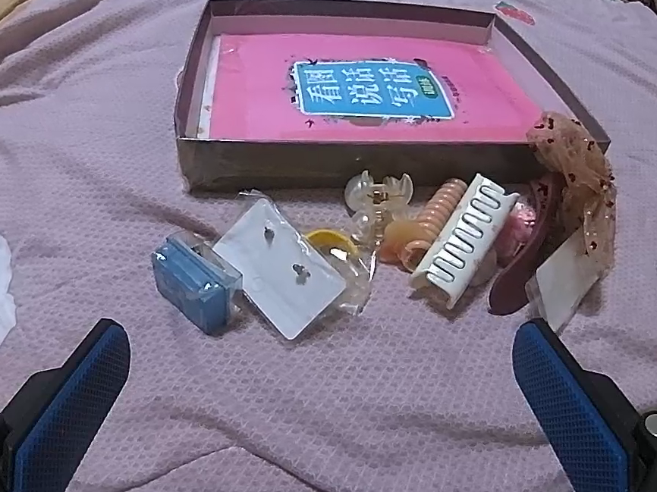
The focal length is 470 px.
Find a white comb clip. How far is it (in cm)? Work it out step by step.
Location: (463, 242)
Opposite edges: (444, 227), (488, 256)
Apparent span = √((488 - 444)² + (256 - 227)²) = 53 px
Actual span ≈ 2.8 cm
Depth = focal length · actual span / apparent span = 470 · 2.8 / 53 = 24.8 cm
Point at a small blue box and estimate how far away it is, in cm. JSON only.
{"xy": [198, 283], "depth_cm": 21.0}
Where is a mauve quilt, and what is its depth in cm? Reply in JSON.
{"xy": [366, 478], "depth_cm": 17.1}
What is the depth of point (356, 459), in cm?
17.7
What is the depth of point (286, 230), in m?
0.230
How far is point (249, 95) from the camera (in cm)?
35.8
